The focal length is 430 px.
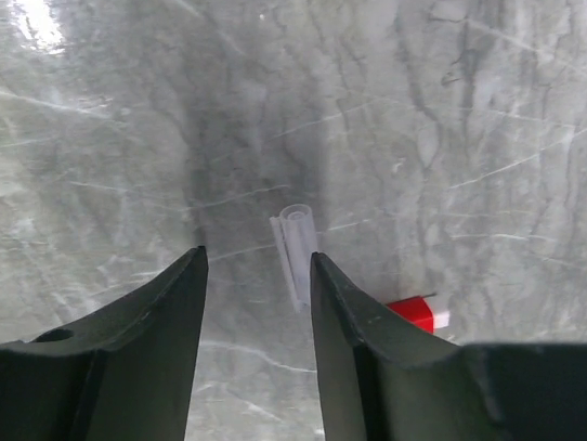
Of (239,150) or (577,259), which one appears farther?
(577,259)

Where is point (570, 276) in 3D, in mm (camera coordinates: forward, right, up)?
(198, 127, -26)

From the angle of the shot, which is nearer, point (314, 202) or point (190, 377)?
point (190, 377)

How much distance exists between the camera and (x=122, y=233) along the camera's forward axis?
145mm

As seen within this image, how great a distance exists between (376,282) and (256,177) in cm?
7.1

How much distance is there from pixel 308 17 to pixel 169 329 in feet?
0.307

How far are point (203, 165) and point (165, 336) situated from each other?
6.4 centimetres

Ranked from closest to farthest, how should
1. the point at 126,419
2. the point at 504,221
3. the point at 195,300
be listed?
the point at 126,419
the point at 195,300
the point at 504,221

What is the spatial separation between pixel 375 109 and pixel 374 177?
25mm

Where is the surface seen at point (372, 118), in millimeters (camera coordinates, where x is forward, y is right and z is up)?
(141, 26, 34)

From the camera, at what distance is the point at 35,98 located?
4.66 inches

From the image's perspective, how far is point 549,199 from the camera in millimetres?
173

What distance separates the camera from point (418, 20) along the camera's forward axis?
12.8 cm

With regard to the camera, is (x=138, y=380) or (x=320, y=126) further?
(x=320, y=126)

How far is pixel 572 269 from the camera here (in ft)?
0.643

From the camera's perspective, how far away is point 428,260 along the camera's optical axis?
177 millimetres

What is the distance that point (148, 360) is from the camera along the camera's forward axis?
0.081 m

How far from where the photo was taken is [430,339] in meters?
0.077

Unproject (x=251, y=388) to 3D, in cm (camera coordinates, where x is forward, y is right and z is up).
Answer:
(19.8, -1.9, -7.8)

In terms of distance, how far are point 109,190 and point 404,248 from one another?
4.42 inches

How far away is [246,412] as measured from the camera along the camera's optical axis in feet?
0.674

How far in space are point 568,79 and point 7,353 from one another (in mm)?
174

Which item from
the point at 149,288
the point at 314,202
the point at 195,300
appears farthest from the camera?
the point at 314,202
